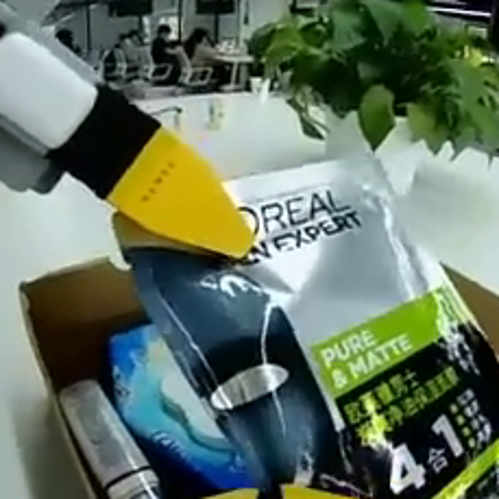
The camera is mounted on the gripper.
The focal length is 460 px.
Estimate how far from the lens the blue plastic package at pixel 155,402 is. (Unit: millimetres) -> 253 mm
